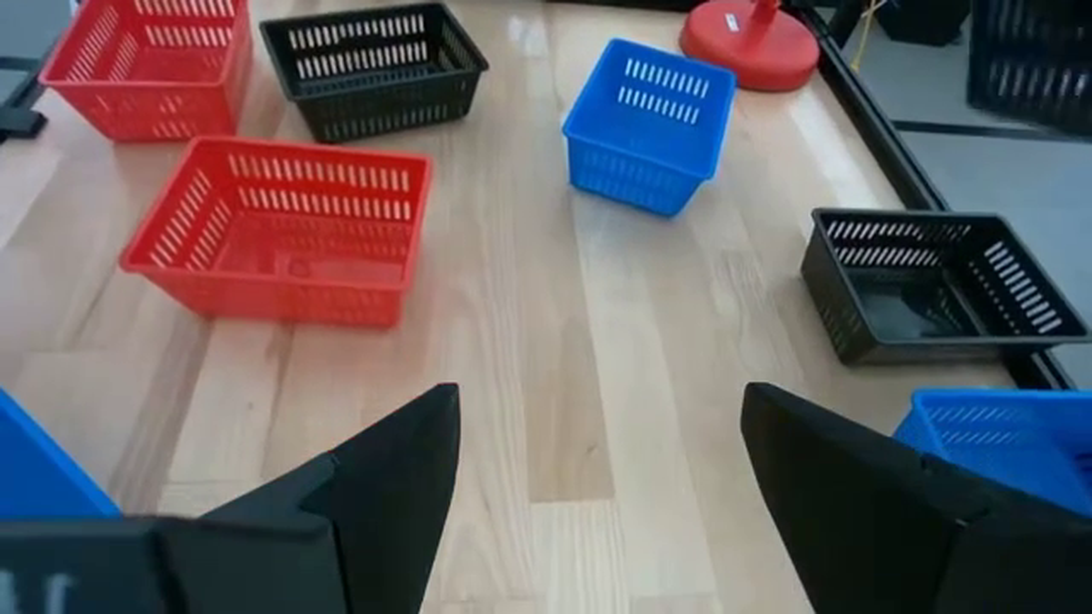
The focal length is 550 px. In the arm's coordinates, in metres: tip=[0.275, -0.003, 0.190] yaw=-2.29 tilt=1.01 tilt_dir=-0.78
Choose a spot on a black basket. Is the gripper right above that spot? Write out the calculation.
Black basket: at (930, 287)
Spot straight below the gripper: (530, 597)
Offset right in the picture ~ 0.297 m
Offset up in the picture ~ 0.215 m
Picture right, in the arm's axes = (cos(yaw), sin(yaw)) = (cos(-2.29), sin(-2.29)) = (-0.659, -0.752)
Picture up, in the arm's axes = (-sin(yaw), cos(yaw)) = (0.752, -0.659)
Move = offset right * picture right + offset up * picture up = 0.297 * (-0.659, -0.752) + 0.215 * (0.752, -0.659) = (-0.034, -0.365) m
Goal = tip + move = (0.275, -0.003) + (-0.034, -0.365) = (0.241, -0.368) m
Distance to move = sqrt((-0.034)**2 + (-0.365)**2) = 0.367 m
Lined up (within 0.02 m)? 0.367 >= 0.02, so no
